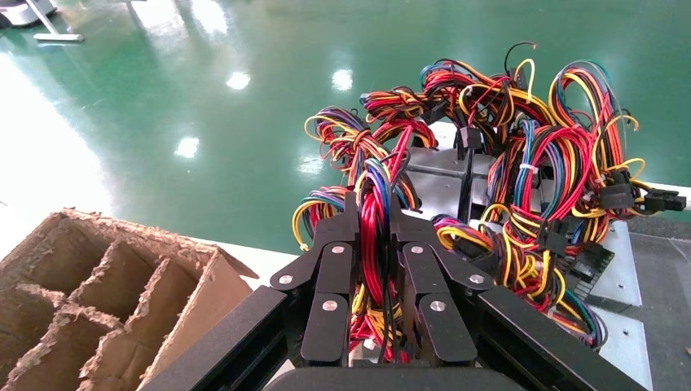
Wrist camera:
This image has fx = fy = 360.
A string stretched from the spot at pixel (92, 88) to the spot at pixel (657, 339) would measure 3.25 m.
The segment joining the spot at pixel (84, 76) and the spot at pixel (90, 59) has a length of 0.26 m.
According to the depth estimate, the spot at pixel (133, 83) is 2.54 m from the camera.
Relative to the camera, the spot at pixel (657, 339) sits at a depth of 0.40 m.
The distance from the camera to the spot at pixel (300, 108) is 2.09 m.
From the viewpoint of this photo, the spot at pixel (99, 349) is 0.37 m away.
